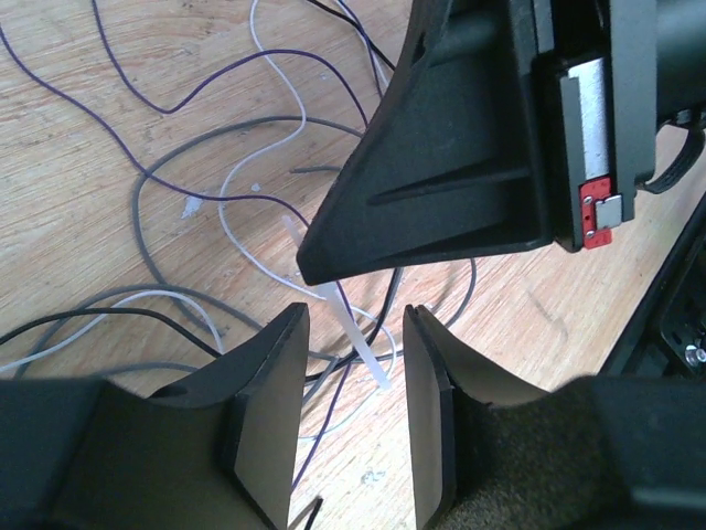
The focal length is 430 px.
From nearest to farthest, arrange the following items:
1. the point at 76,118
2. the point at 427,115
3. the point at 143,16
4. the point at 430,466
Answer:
the point at 430,466
the point at 427,115
the point at 76,118
the point at 143,16

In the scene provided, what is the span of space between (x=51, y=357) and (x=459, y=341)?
178mm

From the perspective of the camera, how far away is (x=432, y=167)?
131 mm

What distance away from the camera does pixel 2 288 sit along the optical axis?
0.612 ft

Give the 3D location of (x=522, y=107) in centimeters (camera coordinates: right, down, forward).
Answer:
(4.4, -4.2, 11.2)

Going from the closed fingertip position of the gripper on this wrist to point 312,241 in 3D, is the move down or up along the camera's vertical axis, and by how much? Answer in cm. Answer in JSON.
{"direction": "up", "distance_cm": 2.6}

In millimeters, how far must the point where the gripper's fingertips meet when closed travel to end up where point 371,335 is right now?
92

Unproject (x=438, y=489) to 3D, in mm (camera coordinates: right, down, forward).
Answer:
(16, 41, 79)

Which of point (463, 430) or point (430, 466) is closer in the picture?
point (463, 430)

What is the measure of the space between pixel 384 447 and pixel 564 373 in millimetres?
136

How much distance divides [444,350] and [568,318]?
0.24 m

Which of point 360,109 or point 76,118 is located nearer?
point 76,118

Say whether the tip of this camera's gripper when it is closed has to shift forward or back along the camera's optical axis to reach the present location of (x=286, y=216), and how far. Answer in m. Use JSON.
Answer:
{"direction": "forward", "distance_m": 0.088}

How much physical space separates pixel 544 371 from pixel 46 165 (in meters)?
0.30

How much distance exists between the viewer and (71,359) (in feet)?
0.62

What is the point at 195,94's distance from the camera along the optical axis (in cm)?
24.4

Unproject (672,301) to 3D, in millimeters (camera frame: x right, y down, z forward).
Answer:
(240, 27, 320)

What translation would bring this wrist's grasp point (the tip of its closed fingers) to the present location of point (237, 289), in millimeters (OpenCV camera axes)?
(-53, -6, 73)

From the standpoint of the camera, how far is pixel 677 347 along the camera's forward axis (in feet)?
1.01

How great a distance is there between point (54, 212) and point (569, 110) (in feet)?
0.71

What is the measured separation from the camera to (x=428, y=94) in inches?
4.78

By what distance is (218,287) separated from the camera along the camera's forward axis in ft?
0.72

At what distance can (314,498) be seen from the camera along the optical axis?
208 millimetres

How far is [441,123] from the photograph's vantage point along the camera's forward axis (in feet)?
0.41

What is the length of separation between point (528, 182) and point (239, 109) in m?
0.18

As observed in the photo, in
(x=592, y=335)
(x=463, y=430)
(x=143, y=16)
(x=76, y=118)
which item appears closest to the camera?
(x=463, y=430)

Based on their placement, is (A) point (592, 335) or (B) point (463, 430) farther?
(A) point (592, 335)
